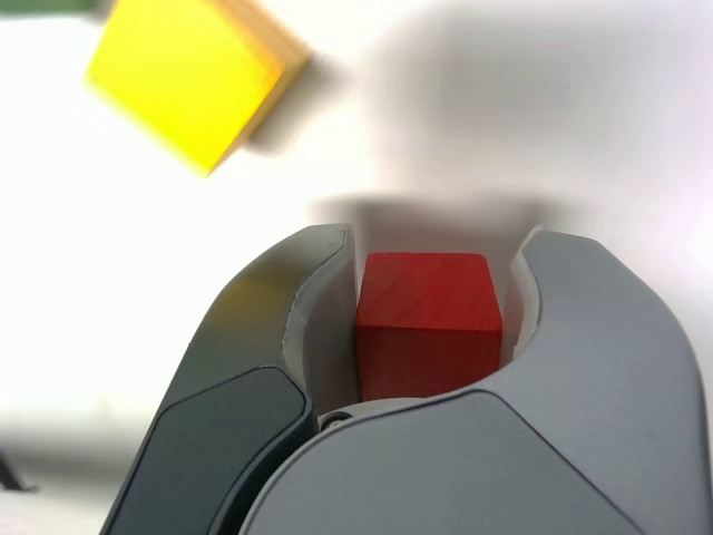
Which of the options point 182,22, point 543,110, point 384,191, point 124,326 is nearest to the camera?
point 182,22

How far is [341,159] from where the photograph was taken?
0.160 meters

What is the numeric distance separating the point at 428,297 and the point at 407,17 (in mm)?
87

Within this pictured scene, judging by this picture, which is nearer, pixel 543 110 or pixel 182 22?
pixel 182 22

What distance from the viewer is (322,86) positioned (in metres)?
0.147

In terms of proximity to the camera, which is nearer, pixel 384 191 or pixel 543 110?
pixel 543 110

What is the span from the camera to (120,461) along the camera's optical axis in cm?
28.0

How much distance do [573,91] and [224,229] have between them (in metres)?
0.138

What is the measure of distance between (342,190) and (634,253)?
116 mm

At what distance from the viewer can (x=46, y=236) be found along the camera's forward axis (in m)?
0.192

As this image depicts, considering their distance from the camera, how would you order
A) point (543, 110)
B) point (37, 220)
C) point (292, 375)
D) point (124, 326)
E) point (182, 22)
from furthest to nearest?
point (124, 326) > point (37, 220) > point (543, 110) > point (182, 22) > point (292, 375)

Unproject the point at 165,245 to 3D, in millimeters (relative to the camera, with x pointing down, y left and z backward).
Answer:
(-10, 81, -188)

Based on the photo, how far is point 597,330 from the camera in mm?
70

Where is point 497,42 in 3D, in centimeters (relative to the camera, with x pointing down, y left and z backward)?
(-7.1, -4.5, -13.5)

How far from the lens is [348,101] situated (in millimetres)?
149

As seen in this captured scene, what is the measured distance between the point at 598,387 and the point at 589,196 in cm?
11.8

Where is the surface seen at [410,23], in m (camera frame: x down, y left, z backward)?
(-0.076, -0.018, -0.135)

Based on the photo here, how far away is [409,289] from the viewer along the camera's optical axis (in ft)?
0.413

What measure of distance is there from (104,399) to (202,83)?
211 mm

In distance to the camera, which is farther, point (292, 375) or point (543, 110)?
point (543, 110)

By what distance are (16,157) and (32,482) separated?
0.825ft

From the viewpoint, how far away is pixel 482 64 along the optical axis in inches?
5.46

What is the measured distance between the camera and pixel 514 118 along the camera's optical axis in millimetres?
147
